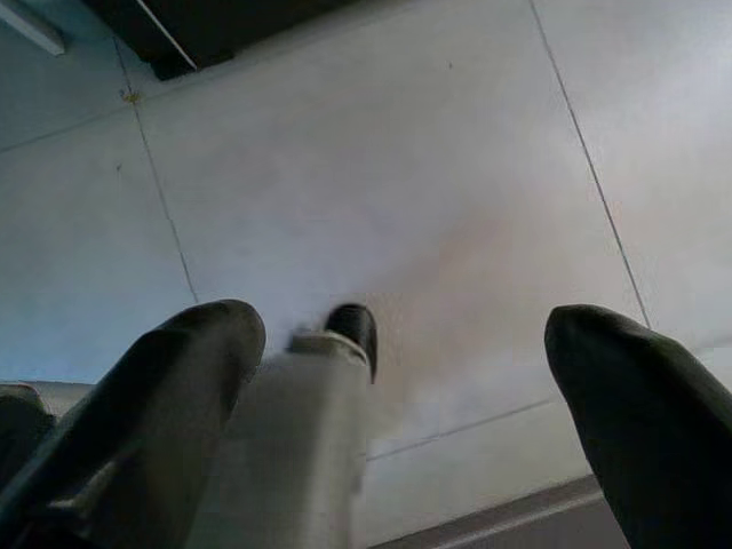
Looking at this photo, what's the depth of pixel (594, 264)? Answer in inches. That's 25 inches.
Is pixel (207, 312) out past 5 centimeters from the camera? yep
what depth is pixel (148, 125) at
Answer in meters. 0.66 meters, roughly.
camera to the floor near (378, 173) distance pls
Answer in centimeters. Roughly 64 centimeters from the viewpoint.
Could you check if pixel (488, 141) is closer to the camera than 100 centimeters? yep
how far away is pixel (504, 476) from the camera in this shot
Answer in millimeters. 636 millimeters or so.
